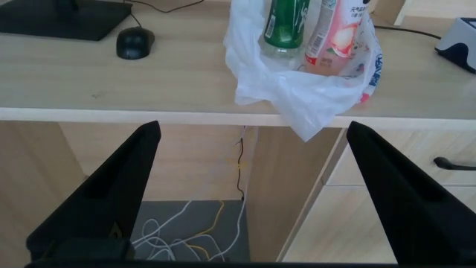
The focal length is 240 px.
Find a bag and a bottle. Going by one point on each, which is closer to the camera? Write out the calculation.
Bag: pixel (309, 97), depth ≈ 25.9 cm
Bottle: pixel (331, 41), depth ≈ 33.6 cm
Compare the depths: 25.9 < 33.6
Closer to the camera: bag
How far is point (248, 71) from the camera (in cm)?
26.8
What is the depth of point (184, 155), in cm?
97.4
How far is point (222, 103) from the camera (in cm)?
30.4
